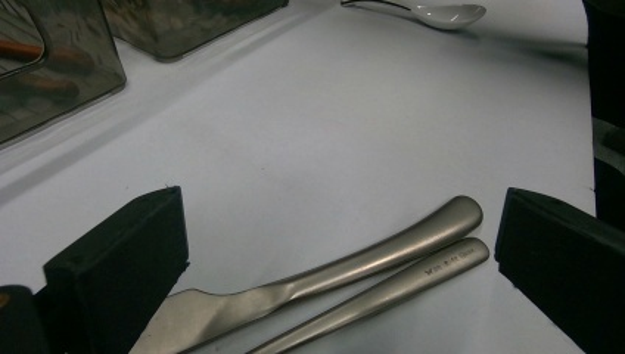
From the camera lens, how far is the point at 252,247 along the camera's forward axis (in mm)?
137

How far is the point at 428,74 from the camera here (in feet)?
0.822

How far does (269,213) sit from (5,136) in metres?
0.131

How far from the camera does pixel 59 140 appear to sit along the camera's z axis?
160mm

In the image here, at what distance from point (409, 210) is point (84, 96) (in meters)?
0.184

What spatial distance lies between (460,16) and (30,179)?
34.4 cm

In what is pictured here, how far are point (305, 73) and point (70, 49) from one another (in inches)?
5.37

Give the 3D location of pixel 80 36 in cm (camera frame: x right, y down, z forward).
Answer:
(-11.5, -7.0, 15.7)

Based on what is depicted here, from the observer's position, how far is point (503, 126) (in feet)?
0.720

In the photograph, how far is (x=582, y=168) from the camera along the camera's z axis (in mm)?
201

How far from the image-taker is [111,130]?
0.169 metres

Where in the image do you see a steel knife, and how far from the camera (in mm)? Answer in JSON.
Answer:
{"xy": [383, 254], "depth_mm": 138}

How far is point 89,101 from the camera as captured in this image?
0.582 ft

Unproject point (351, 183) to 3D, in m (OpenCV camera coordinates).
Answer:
(0.020, 0.003, 0.168)

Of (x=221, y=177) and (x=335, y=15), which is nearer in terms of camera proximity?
(x=221, y=177)

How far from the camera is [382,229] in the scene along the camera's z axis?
5.96 inches

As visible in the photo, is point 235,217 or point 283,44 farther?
point 283,44

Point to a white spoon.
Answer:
[442, 14]

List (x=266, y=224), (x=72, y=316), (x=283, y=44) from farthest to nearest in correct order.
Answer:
(x=283, y=44) → (x=266, y=224) → (x=72, y=316)
